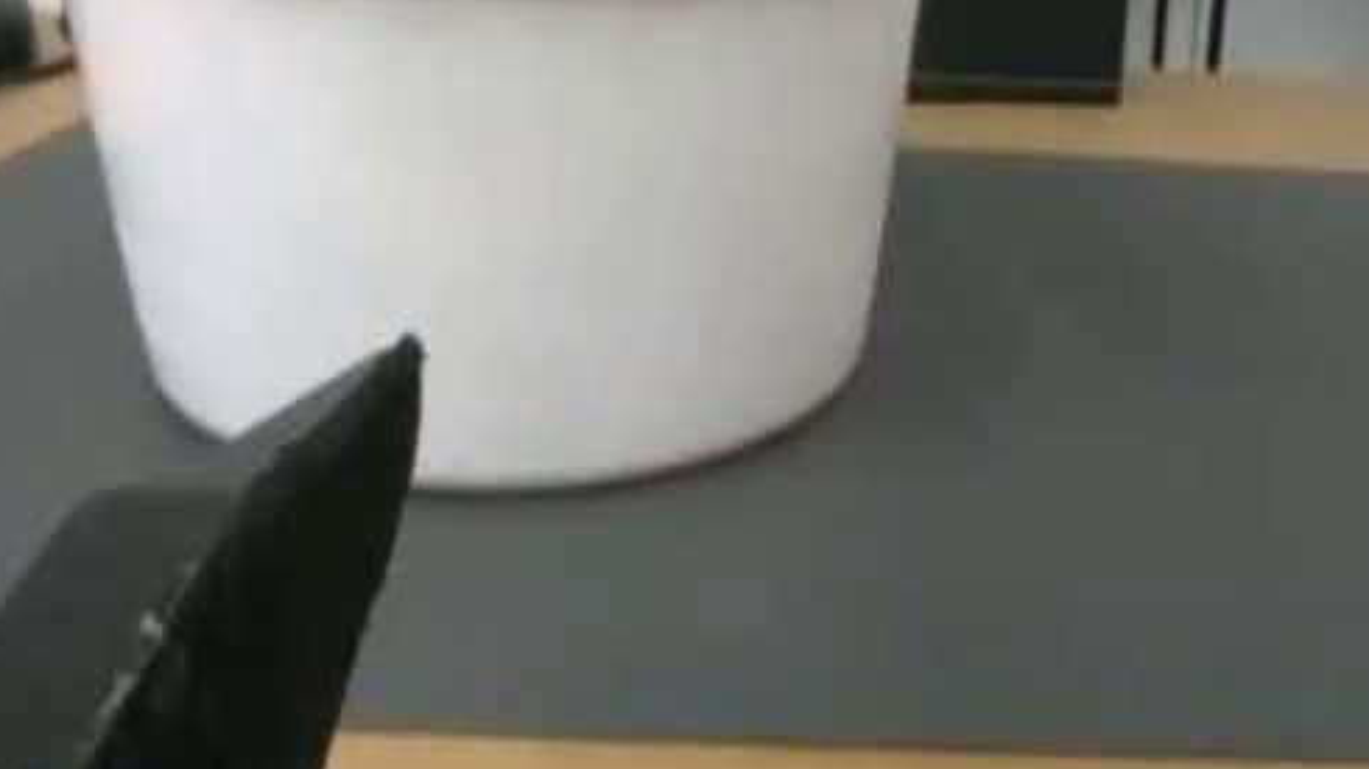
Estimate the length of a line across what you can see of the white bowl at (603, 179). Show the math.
True size: about 18.4 cm
Edge pixels: (103, 172), (888, 183)
Size in the image = sqrt((888 - 103)^2 + (183 - 172)^2) = 785 px
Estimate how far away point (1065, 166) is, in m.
0.607
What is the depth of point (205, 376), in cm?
31.2
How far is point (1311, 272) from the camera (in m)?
0.486
